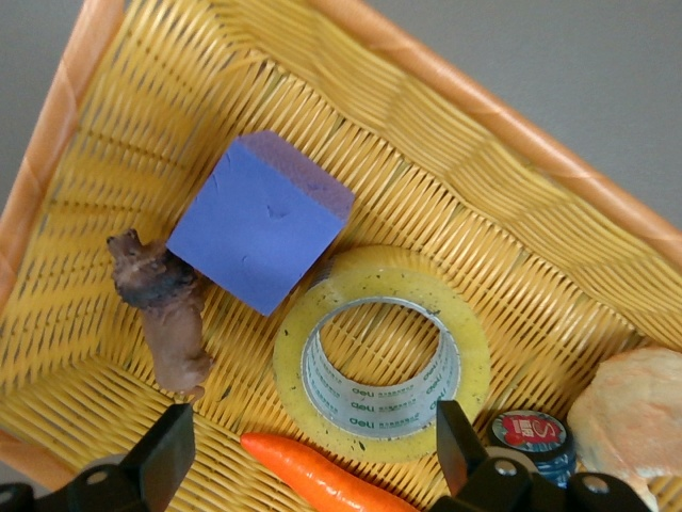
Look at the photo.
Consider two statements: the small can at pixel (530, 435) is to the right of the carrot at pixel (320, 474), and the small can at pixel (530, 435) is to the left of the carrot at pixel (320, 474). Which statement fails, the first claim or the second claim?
the second claim
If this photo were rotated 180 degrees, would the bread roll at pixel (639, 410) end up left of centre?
yes
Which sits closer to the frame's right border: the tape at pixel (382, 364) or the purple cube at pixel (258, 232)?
the tape
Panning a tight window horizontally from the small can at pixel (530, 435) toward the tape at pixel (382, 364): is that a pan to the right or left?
left
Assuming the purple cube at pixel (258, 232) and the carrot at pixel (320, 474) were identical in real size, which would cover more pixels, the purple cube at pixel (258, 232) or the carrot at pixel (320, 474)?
the purple cube
